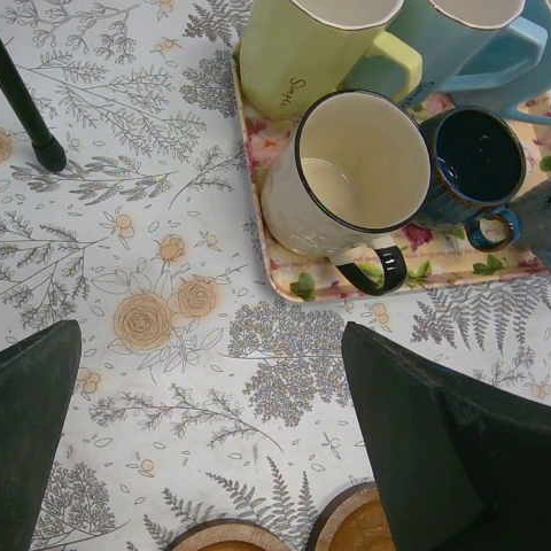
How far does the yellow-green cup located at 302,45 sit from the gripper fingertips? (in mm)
195 millimeters
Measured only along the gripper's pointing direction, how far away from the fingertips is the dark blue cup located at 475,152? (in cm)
20.4 centimeters
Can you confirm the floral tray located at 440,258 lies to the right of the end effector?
yes
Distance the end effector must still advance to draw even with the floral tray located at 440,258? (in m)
0.163 meters
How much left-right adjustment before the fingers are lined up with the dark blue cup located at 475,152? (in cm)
19.3 centimeters to the right
